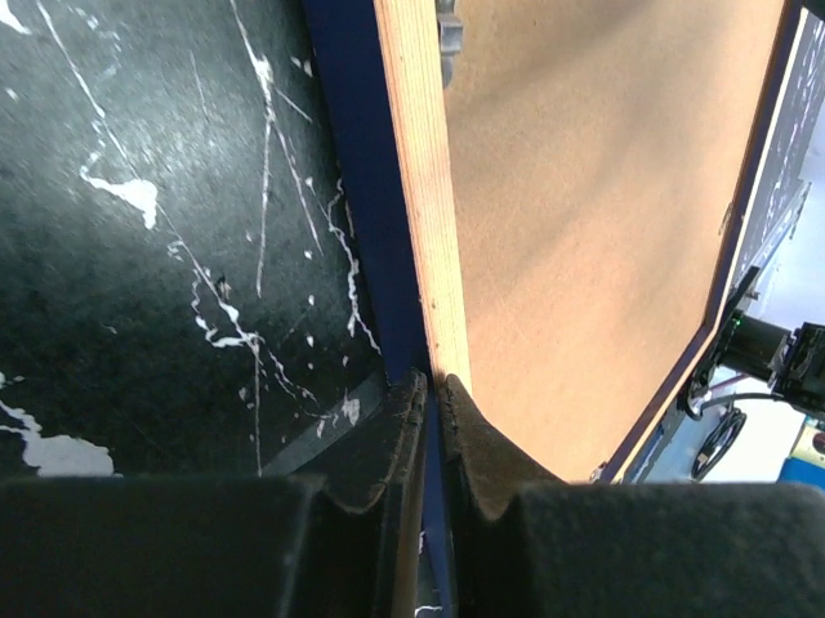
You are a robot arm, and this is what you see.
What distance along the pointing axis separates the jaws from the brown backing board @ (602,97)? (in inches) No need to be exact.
4 inches.
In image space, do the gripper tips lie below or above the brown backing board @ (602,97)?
Below.
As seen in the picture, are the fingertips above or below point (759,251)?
Below.
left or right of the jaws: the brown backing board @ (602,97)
Right.
